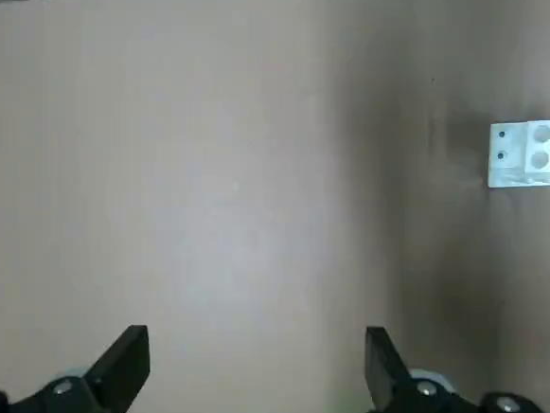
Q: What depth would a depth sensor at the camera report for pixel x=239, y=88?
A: Roughly 57.3 centimeters.
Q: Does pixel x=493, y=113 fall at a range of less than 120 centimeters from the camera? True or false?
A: True.
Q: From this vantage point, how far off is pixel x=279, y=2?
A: Roughly 54.8 centimeters.
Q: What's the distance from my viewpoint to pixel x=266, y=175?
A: Roughly 59.6 centimeters.
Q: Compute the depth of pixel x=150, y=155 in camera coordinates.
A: Roughly 59.8 centimeters.
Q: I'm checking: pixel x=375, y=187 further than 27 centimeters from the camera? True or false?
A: True.
